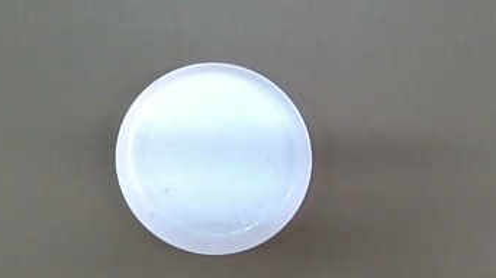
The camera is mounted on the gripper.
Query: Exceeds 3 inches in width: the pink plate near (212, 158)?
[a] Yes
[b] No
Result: a
